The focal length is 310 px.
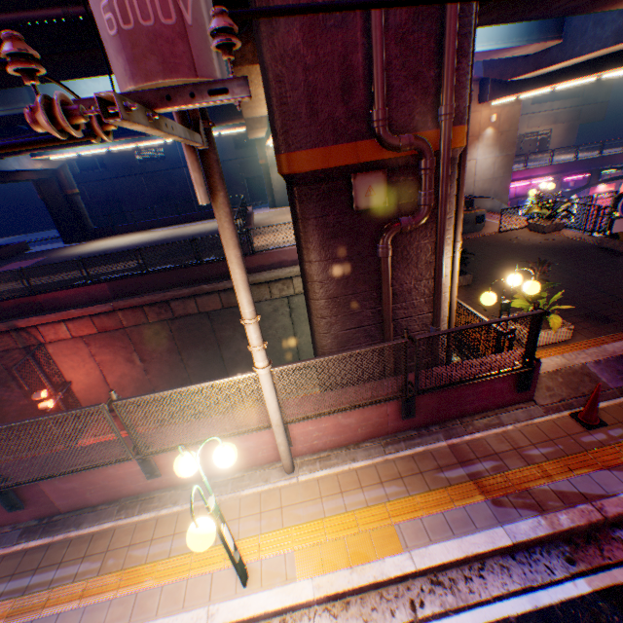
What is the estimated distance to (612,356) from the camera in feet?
22.2

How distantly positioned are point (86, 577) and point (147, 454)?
1791 millimetres

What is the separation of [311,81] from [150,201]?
45004 millimetres

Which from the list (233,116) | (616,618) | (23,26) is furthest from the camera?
(233,116)

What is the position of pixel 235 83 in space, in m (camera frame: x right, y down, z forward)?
(-0.38, -1.14, 1.56)

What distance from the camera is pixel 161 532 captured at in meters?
4.99

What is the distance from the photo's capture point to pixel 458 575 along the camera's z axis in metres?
4.14

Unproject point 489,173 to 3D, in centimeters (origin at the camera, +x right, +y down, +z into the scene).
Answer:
(1319, -1023, 2312)

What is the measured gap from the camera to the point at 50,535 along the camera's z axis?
5.20 m

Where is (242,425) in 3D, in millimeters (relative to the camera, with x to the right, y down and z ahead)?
(-1122, 1870, 5094)

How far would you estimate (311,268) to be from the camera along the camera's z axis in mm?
5977

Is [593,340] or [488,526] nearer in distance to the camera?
[488,526]

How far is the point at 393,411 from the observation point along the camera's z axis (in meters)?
5.76

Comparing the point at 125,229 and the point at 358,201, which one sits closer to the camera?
the point at 358,201

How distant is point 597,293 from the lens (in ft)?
30.5

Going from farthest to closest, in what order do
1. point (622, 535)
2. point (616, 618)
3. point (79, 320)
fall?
point (79, 320)
point (622, 535)
point (616, 618)

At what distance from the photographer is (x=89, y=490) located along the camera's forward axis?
539cm

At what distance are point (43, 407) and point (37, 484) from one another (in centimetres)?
1160

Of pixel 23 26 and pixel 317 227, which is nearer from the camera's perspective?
pixel 317 227

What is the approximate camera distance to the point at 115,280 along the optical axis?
14391 mm

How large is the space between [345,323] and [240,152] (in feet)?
138

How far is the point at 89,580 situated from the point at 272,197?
33974 millimetres

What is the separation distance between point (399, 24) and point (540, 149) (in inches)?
2401
